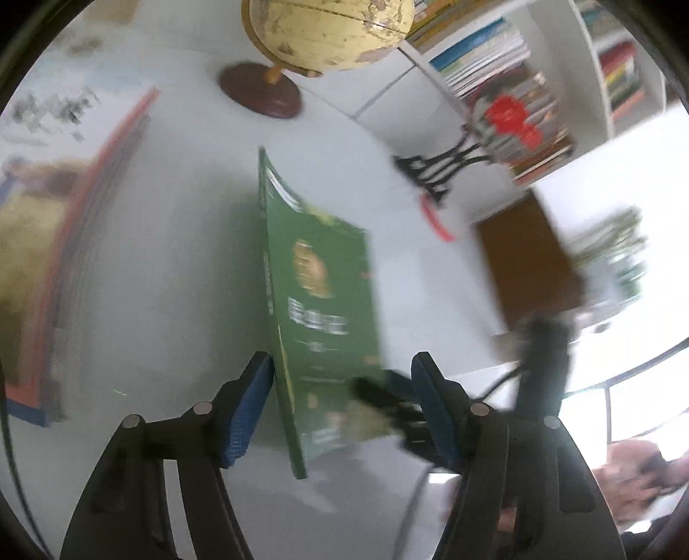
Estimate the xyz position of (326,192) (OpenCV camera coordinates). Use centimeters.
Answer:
(-1.8, -10.9, 29.2)

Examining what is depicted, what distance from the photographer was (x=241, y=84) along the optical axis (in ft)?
0.803

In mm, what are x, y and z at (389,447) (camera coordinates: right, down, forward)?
(46, 153, 216)

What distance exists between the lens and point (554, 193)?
1.950ft

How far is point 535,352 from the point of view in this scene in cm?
12.2

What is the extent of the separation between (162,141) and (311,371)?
234 mm

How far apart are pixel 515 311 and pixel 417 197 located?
38.6cm

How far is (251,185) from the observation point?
0.221m

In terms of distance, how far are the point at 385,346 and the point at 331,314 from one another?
0.276 feet

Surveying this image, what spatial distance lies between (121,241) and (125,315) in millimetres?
52

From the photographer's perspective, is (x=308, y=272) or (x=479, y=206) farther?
(x=479, y=206)

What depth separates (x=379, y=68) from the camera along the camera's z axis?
34.1cm

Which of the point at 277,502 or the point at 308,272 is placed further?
the point at 308,272

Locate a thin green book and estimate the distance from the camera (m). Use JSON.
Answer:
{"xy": [323, 301], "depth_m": 0.205}

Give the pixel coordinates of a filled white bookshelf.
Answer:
[495, 64]

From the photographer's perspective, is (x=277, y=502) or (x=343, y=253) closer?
(x=277, y=502)

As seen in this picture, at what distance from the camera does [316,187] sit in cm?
28.4

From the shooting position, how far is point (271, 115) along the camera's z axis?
0.914 ft

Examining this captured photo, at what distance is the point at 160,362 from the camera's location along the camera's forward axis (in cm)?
12.5
